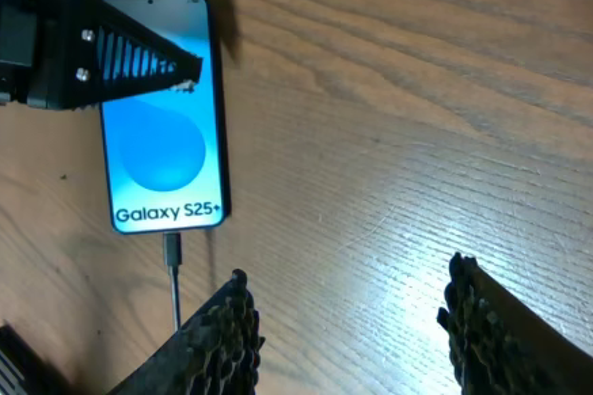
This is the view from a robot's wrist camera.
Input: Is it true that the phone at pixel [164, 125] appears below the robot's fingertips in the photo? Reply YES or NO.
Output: NO
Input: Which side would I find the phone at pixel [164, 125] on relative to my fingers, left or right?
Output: left
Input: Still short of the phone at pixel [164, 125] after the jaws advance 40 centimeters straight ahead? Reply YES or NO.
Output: NO
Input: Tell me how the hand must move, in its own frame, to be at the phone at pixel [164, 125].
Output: left 11.4 centimeters, down 3.5 centimeters, forward 19.5 centimeters
